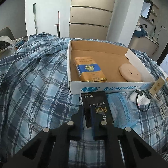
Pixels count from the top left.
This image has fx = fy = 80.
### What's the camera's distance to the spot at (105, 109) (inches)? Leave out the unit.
4.8

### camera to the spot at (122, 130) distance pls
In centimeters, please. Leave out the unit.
6.5

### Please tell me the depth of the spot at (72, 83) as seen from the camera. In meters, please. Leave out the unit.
0.124

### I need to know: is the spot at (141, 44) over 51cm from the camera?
Yep

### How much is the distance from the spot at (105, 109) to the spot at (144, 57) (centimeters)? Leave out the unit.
35.4

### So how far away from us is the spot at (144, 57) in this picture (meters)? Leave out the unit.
0.288

